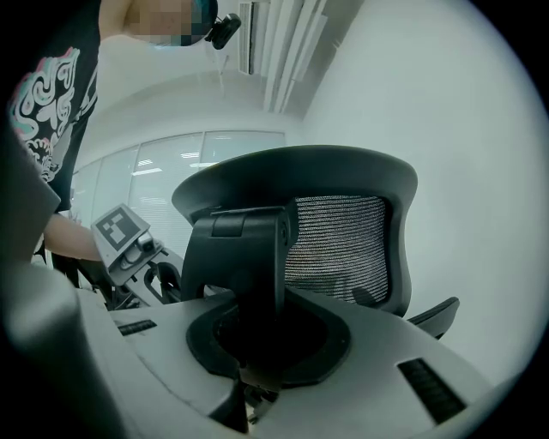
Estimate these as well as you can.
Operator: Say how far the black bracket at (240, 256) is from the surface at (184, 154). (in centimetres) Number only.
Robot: 185.8
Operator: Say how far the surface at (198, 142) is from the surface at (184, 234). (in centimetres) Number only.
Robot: 114.5
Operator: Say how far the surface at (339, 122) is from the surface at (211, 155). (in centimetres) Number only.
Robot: 140.2
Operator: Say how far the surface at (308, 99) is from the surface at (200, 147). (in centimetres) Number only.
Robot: 155.6
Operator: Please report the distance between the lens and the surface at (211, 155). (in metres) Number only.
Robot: 1.384
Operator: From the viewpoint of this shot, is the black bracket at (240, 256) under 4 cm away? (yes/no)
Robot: no
